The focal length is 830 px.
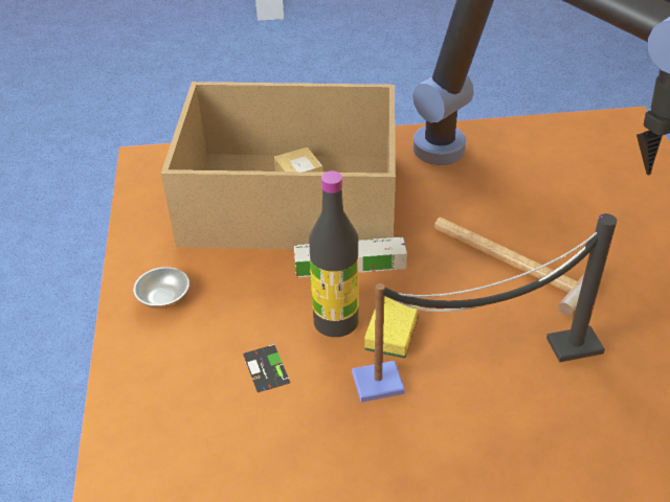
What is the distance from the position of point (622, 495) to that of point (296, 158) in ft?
2.895

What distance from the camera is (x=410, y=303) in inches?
46.38

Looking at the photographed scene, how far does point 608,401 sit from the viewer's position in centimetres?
125.9

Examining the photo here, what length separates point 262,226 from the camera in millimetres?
1497

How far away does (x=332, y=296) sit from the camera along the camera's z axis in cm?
130.4

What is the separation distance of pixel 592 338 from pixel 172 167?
0.769 metres

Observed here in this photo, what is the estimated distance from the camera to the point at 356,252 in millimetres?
1272

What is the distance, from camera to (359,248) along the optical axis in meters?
1.472

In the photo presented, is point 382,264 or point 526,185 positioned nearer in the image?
point 382,264

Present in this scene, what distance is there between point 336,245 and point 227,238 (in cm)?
34.5

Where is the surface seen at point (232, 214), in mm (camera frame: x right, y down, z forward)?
(-181, -64, 1483)

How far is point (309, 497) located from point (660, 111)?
2.590ft

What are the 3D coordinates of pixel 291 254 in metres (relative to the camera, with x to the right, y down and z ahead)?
(-0.079, 0.007, 1.520)

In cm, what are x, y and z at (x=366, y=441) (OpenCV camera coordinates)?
(4.7, 28.0, 121.6)

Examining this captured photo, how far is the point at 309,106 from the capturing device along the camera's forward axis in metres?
1.661

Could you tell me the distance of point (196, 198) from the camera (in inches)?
57.51

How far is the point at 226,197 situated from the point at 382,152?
1.349 ft

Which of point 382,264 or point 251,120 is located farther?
point 251,120

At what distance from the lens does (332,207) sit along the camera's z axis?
1212 millimetres

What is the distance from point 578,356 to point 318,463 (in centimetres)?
45.1
